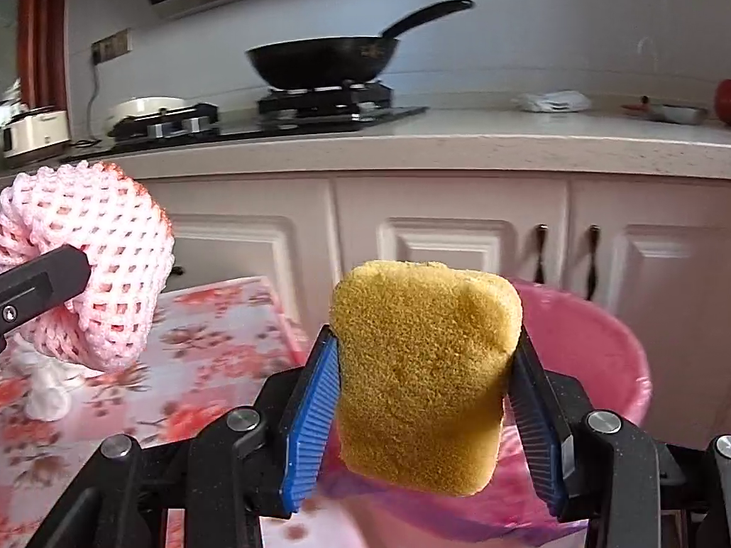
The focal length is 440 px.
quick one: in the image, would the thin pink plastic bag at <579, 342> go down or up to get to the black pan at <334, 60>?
up
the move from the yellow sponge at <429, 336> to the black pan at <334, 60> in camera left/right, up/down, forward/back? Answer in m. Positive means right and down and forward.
[-0.156, -0.323, +0.610]
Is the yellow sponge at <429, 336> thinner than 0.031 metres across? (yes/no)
no
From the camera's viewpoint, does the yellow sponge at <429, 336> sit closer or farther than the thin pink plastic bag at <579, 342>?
closer
